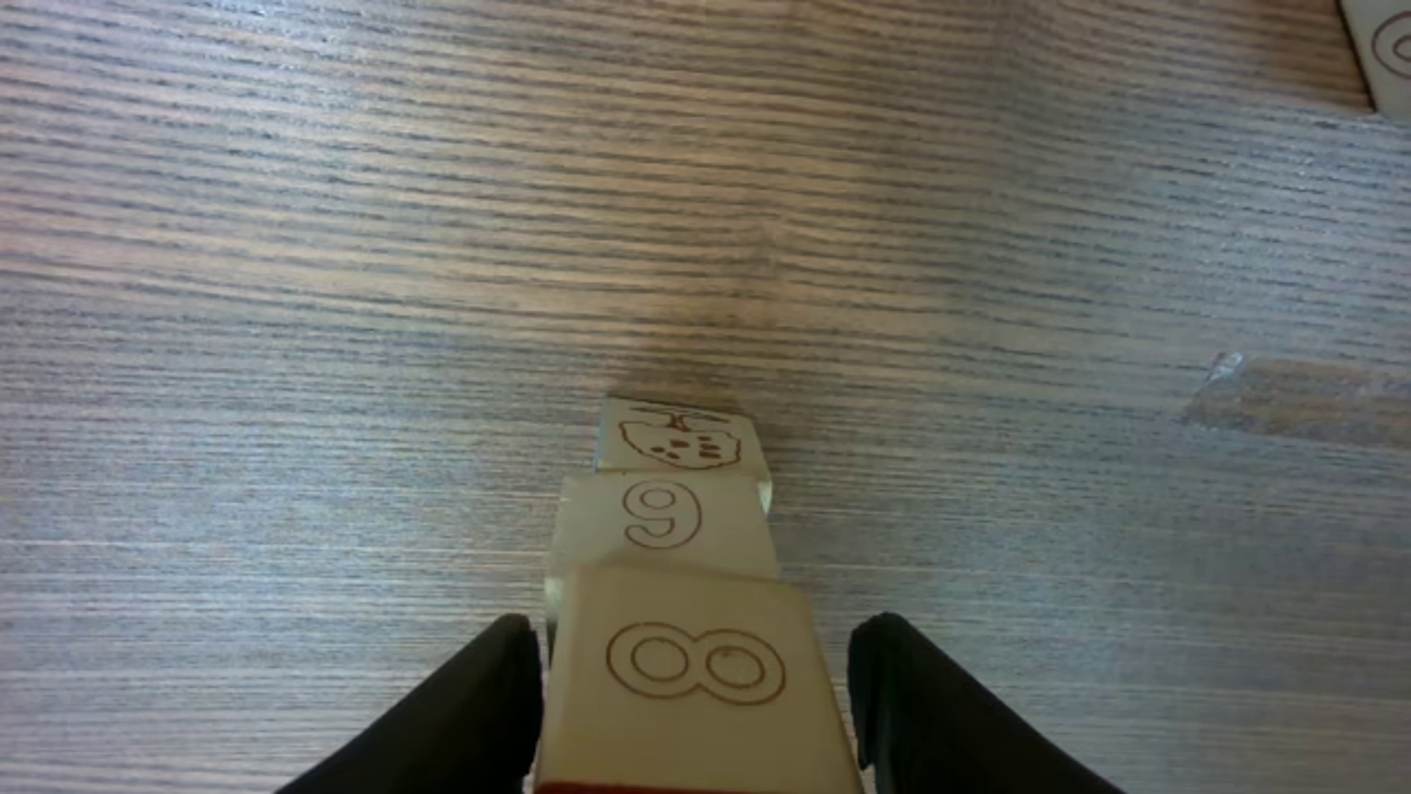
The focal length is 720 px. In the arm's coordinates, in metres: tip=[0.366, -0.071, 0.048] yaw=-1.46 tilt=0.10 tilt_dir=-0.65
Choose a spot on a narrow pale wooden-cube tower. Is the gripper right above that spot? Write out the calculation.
Narrow pale wooden-cube tower: pixel (693, 706)
Going straight down, the gripper lands at: (683, 452)
Offset right in the picture: about -0.003 m
Offset up in the picture: about 0.012 m (measured in the arm's xy plane; from this camera angle, the point appears below the landing spot)
Picture right, in the arm's axes = (cos(yaw), sin(yaw)) = (cos(-1.46), sin(-1.46)) = (0.111, -0.994)
Picture up, in the arm's axes = (-sin(yaw), cos(yaw)) = (0.994, 0.111)
Move = offset right * picture right + offset up * picture up = -0.003 * (0.111, -0.994) + 0.012 * (0.994, 0.111) = (0.012, 0.004) m
Target = tip + move = (0.366, -0.071) + (0.012, 0.004) = (0.378, -0.067) m
Distance to move = sqrt(0.012^2 + 0.004^2) = 0.013 m
Lined up (within 0.02 m)? 0.013 < 0.02, so yes
